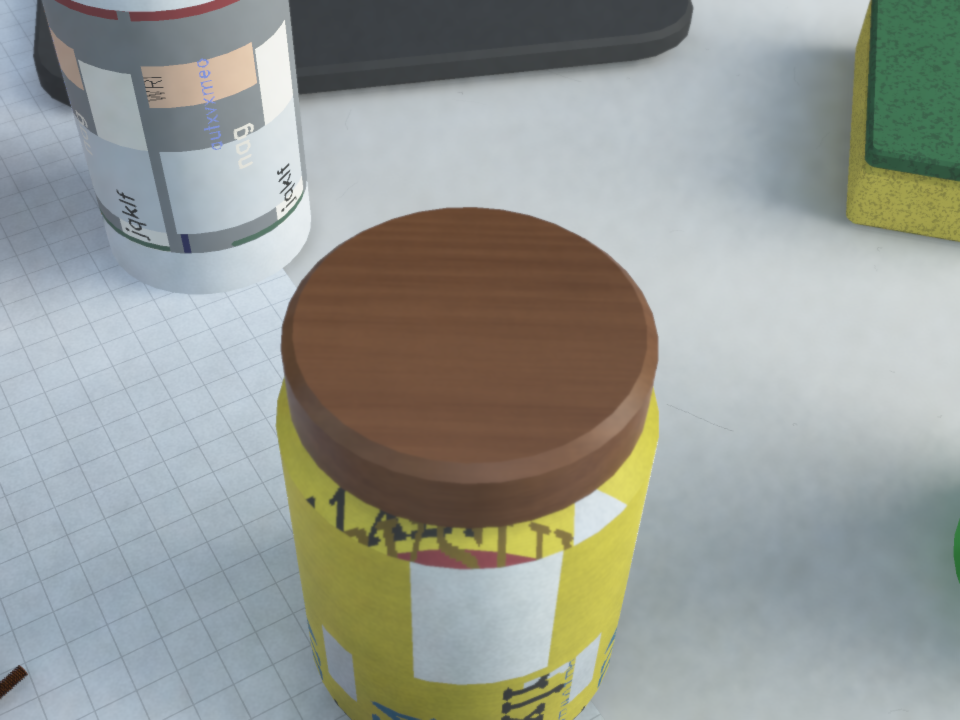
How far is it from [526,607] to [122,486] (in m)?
0.127

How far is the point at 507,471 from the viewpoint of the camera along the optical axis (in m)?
0.165

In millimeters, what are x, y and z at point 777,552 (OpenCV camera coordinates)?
(68, 44, 271)

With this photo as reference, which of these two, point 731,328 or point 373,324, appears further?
point 731,328

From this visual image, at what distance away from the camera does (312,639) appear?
0.757ft

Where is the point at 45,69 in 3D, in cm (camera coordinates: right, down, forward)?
(-13.6, -9.1, 37.0)

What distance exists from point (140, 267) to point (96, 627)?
0.105 metres

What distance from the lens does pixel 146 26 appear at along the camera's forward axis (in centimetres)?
25.8

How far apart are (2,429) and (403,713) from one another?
132 millimetres

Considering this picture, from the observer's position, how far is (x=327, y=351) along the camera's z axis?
17.8cm

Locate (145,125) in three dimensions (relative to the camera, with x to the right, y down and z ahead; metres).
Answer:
(-0.078, -0.055, 0.277)

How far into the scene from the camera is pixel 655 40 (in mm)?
393

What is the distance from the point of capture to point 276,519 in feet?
0.887

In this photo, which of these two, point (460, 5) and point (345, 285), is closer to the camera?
point (345, 285)

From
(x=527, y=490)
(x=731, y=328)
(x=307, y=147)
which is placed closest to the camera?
(x=527, y=490)

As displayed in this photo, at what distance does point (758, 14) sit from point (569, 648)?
0.292 meters

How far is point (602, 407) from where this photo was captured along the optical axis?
172 mm

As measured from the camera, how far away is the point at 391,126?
0.375 meters

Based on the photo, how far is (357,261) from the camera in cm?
19.1

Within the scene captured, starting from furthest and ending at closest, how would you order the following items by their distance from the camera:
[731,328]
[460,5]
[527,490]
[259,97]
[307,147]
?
[460,5]
[307,147]
[731,328]
[259,97]
[527,490]

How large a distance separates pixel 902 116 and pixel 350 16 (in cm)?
17.9

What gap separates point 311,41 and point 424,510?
0.251m

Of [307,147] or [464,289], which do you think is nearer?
[464,289]
